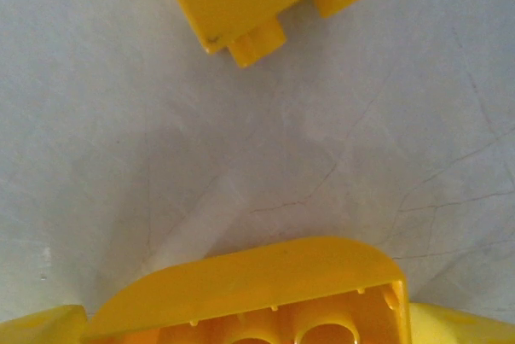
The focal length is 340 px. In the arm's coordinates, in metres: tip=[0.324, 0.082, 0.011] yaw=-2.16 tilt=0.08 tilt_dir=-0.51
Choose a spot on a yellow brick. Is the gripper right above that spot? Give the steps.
Yellow brick: at (251, 288)
Going straight down, the gripper lands at: (243, 321)
Error right in the picture ≈ 0.002 m
Error up in the picture ≈ 0.023 m
Picture right, in the arm's axes = (cos(yaw), sin(yaw)) = (cos(-2.16), sin(-2.16)) = (-0.556, -0.831)
Picture up, in the arm's axes = (-sin(yaw), cos(yaw)) = (0.831, -0.556)
Move = error right × picture right + error up × picture up = 0.002 × (-0.556, -0.831) + 0.023 × (0.831, -0.556) = (0.018, -0.014) m
New position = tip + move = (0.324, 0.082) + (0.018, -0.014) = (0.342, 0.068) m
Length of the move = √(0.018² + (-0.014)²) = 0.023 m
Lined up (within 0.02 m)? 0.023 ≥ 0.02, so no
